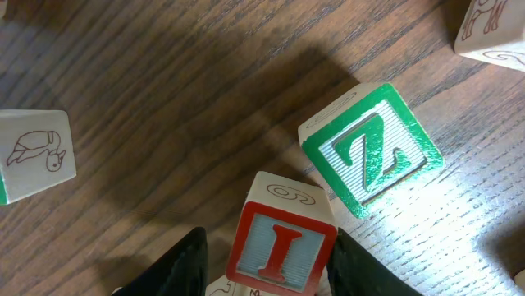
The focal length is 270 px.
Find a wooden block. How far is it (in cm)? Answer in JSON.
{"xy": [371, 150], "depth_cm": 7.5}
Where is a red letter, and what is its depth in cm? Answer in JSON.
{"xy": [287, 234], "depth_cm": 8.2}
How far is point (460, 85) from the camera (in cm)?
9.6
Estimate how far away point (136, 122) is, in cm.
11.1
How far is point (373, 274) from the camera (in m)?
0.062
